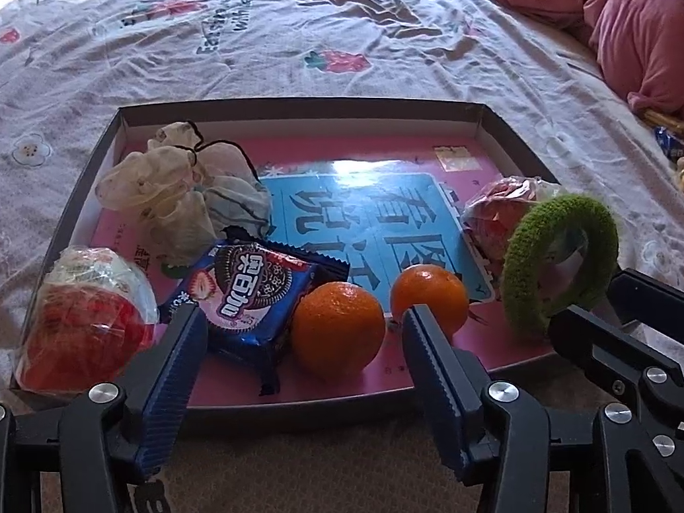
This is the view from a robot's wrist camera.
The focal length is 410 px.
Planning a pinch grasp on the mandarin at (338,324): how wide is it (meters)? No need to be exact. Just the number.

0.04

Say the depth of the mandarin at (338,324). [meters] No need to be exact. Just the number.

0.15

